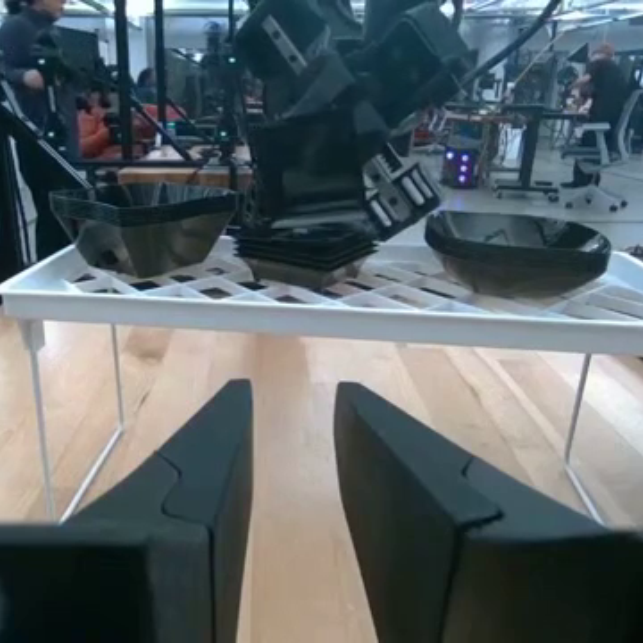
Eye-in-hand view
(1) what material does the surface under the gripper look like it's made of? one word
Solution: wood
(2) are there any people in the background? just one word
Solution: yes
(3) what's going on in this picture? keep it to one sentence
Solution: a gripper's two dark jaws point toward a white lattice-topped rack holding shiny dark bowls, with a black robotic device behind it and people working in a busy lab-like room.
(4) Distance from the end of the fingers to the point near (306, 242), please. Report lengths in cm. Answer in a sentence.
Solution: The point near (306, 242) is 22.4 cm away.
